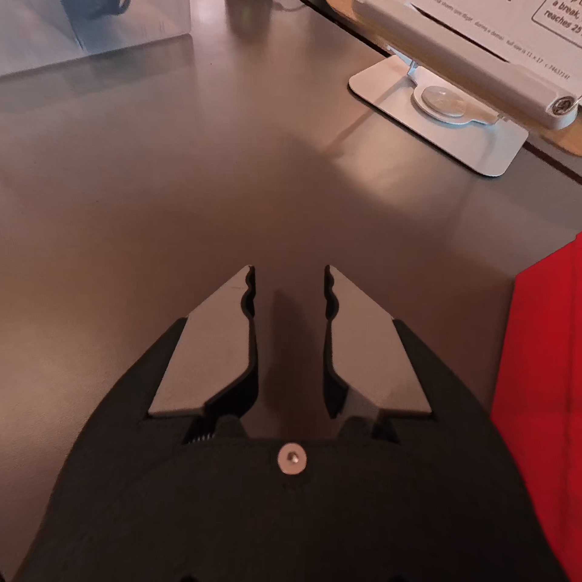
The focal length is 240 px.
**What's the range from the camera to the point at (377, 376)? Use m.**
It's about 0.071 m away.

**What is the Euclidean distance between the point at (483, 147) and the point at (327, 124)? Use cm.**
Somewhere around 19.9 cm.

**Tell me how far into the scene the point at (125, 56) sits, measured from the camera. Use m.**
About 0.270 m from the camera.

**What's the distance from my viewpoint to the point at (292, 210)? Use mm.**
Its depth is about 217 mm.

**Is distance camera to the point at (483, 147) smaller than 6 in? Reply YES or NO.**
NO

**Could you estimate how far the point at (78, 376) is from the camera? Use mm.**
Roughly 139 mm.

